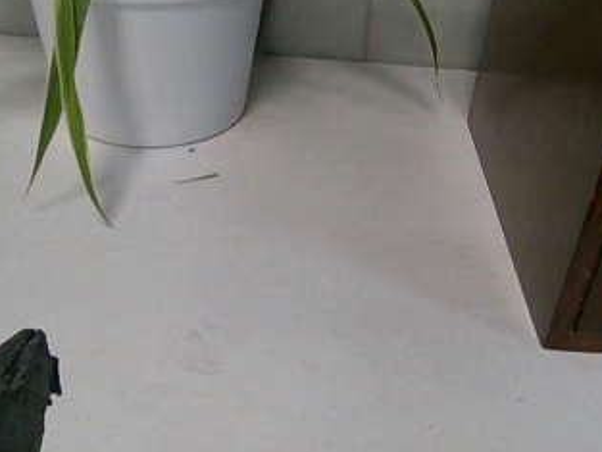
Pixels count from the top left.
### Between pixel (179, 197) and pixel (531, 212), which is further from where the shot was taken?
pixel (179, 197)

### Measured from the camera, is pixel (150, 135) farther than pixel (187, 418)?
yes

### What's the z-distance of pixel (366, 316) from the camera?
0.403 m

